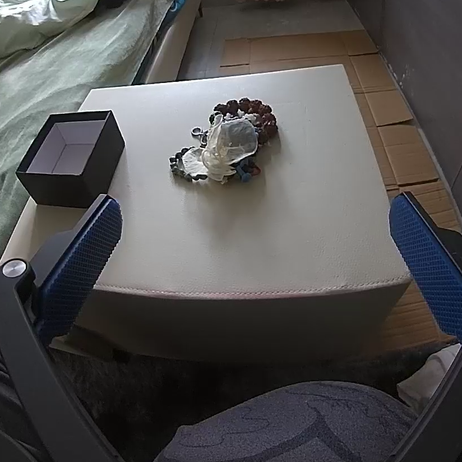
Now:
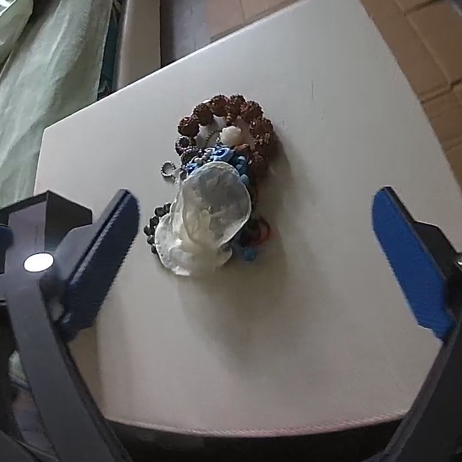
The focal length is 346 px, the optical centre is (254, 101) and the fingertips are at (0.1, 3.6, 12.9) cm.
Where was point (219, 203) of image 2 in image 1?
[238, 141]
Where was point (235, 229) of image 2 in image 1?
[243, 156]
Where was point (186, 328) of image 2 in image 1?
[182, 220]
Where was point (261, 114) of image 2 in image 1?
[271, 112]
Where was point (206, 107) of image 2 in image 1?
[235, 102]
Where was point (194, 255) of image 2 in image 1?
[212, 165]
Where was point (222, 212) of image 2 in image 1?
[237, 147]
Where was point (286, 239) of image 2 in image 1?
[269, 178]
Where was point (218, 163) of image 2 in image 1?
[245, 120]
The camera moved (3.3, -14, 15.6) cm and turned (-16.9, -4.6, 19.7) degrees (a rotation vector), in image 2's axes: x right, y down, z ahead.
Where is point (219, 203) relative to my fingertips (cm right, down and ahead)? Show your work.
In image 1: (238, 141)
Lens distortion: small
Corrected for the turn = (238, 141) rotated by (16.9, 4.6, -19.7) degrees = (262, 38)
Disparity in y = 38 - 203 = -165 px
Pixels from centre = 38 - 101 = -63 px
Depth = (focal length * move down - pixels from centre * move ahead) / disparity = (346 * (-14) - (-63) * 15.6) / (-165) = (-4844 - (-982.8)) / (-165) = -3861.2 / (-165) = 23.4 cm
Right of the camera ≈ -2.4 cm
Down from the camera ≈ 7.1 cm
Offset = (right, down, depth) - fingertips = (-2.4, 7.1, 23.4) - (0.1, 3.6, 12.9) = (-2.5, 3.5, 10.5) cm
Between the fingers? no
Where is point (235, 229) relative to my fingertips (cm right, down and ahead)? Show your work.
In image 1: (243, 156)
Lens distortion: small
Corrected for the turn = (243, 156) rotated by (16.9, 4.6, -19.7) degrees = (272, 51)
Disparity in y = 51 - 229 = -178 px
Pixels from centre = 51 - 101 = -50 px
Depth = (focal length * move down - pixels from centre * move ahead) / disparity = (346 * (-14) - (-50) * 15.6) / (-178) = (-4844 - (-780)) / (-178) = -4064 / (-178) = 22.8 cm
Right of the camera ≈ -1.3 cm
Down from the camera ≈ 8.9 cm
Offset = (right, down, depth) - fingertips = (-1.3, 8.9, 22.8) - (0.1, 3.6, 12.9) = (-1.4, 5.3, 9.9) cm
Between the fingers? no
